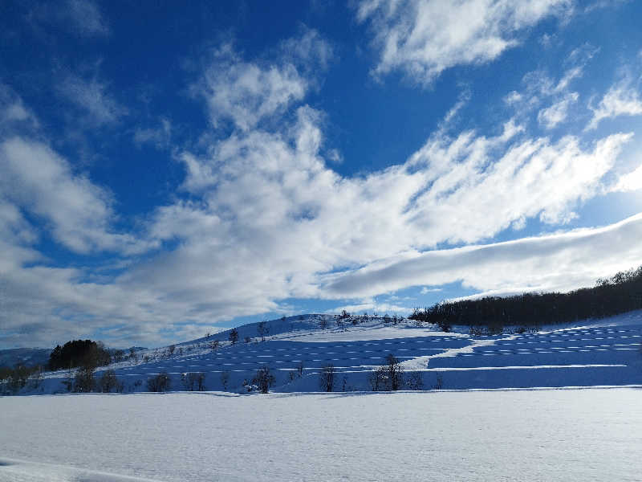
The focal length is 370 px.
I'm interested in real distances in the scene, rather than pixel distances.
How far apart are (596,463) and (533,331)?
285 ft

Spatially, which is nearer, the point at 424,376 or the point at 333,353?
the point at 424,376

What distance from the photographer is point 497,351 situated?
4138cm

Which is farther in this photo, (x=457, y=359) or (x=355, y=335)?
(x=355, y=335)

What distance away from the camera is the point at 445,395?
499 inches

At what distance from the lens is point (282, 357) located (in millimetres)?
51906

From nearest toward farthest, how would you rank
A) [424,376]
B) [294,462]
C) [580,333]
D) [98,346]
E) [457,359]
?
[294,462]
[424,376]
[457,359]
[580,333]
[98,346]

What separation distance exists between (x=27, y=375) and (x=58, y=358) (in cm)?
3093

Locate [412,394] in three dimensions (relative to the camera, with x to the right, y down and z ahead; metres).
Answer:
(3.41, 5.72, 13.71)

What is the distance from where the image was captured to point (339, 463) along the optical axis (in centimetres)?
451

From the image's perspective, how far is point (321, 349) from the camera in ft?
182

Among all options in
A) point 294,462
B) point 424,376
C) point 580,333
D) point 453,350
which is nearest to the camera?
point 294,462

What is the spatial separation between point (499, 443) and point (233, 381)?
3639cm

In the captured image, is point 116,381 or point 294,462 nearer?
point 294,462

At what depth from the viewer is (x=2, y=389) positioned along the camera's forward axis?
47406mm

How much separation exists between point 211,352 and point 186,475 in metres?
65.6

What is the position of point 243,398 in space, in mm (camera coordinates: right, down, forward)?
(-2890, 5885, 13664)

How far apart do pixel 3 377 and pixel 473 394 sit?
6514 cm

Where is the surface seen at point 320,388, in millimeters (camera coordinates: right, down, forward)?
(-31, 11317, 28141)

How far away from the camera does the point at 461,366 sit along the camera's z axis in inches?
1373

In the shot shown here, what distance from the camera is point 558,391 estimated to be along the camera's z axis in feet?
42.3

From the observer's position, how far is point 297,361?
154 ft

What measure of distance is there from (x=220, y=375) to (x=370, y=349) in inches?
848
